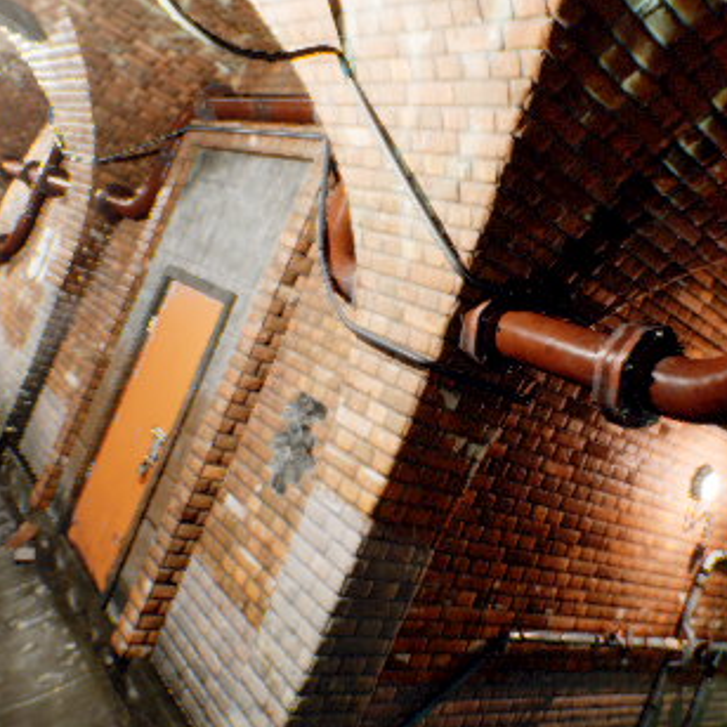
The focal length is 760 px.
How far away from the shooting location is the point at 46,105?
11.0 metres

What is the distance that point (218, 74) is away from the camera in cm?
661

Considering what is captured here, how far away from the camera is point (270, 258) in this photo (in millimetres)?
4952

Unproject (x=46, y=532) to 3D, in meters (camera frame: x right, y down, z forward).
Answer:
(-2.43, 1.32, 6.39)

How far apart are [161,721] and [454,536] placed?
1.89m

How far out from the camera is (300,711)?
3.41 metres

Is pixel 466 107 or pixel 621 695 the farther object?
pixel 621 695

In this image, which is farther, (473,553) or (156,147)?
(156,147)

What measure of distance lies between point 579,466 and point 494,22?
8.90 ft

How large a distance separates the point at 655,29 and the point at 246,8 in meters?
3.80

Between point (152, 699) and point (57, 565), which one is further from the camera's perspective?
point (57, 565)

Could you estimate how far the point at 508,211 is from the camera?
2.87 meters

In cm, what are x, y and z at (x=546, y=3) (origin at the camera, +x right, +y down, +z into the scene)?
(58, -112, 227)

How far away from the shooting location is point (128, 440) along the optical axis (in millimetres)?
5822

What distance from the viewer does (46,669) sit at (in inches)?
195

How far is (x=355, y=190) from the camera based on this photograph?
3616 mm

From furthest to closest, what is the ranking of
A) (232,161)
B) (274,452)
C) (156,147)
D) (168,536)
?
(156,147) → (232,161) → (168,536) → (274,452)

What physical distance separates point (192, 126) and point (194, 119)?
36cm

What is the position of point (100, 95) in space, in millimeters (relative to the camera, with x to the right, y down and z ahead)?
(-2186, -2298, 6822)

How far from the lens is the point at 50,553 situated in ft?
20.3

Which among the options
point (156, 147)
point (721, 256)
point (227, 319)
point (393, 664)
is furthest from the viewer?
point (156, 147)

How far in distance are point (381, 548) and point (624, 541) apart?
2.22 metres

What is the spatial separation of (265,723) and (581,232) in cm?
257
